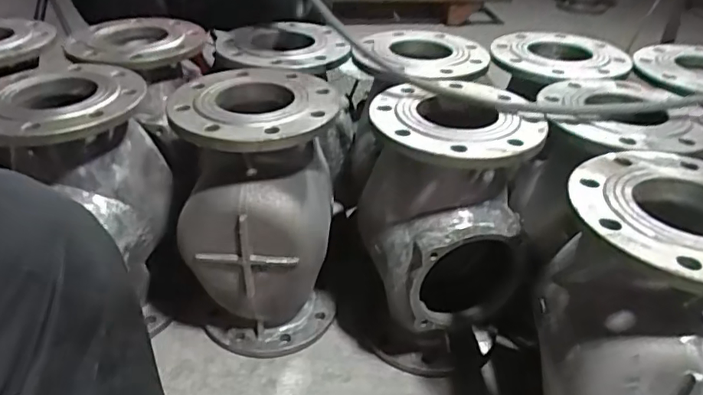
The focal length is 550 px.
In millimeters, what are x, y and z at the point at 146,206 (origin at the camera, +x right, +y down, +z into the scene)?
(-282, 12, 759)

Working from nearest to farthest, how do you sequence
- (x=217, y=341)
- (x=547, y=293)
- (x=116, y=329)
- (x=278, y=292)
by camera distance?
(x=116, y=329)
(x=547, y=293)
(x=278, y=292)
(x=217, y=341)

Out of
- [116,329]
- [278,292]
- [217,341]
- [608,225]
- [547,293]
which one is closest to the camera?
[116,329]

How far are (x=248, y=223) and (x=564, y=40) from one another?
1.947 feet

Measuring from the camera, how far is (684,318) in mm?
501

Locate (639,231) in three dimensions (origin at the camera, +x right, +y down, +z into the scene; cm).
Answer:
(25.4, 3.0, 48.4)

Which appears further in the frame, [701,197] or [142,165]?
[142,165]

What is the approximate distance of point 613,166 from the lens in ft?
1.887

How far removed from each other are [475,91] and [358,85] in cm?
41.8

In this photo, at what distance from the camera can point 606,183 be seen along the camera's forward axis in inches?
21.39

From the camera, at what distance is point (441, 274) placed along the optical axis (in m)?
0.816

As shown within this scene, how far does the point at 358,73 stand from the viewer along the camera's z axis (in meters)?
1.075

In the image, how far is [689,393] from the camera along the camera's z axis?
19.59 inches

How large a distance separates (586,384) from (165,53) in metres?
0.697

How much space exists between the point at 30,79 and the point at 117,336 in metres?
0.530

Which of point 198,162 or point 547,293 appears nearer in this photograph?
point 547,293

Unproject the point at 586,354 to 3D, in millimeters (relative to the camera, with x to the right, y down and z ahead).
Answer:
(223, 149, 521)

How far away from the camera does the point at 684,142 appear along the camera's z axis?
0.626m

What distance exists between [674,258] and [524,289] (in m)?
0.380

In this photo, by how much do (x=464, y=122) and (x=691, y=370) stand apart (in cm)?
33.9

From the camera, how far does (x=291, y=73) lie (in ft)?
2.479

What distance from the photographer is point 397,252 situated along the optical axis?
2.243 ft
